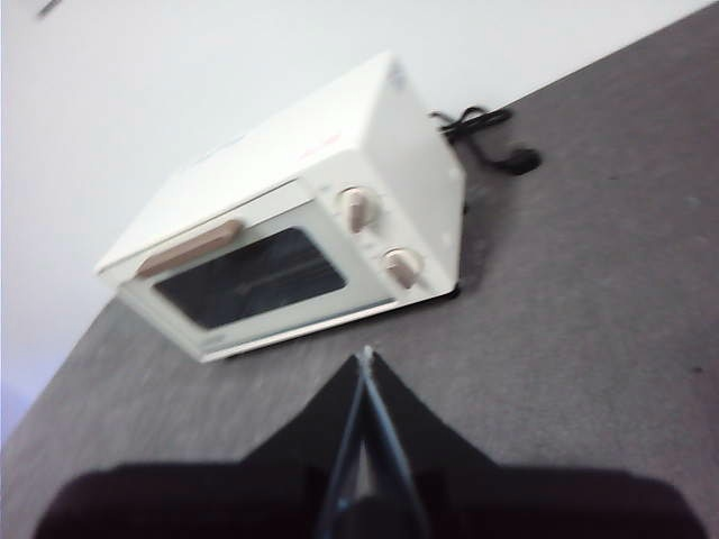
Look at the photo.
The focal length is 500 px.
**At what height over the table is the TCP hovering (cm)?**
24.8 cm

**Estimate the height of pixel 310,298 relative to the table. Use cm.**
6.9 cm

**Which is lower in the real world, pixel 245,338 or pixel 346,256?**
pixel 245,338

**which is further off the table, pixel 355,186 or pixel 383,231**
pixel 355,186

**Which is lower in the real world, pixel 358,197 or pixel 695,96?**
pixel 695,96

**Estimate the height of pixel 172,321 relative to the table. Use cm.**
9.9 cm

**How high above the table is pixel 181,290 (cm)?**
13.5 cm

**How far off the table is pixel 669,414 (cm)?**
0.0 cm

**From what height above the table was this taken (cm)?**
33.4 cm

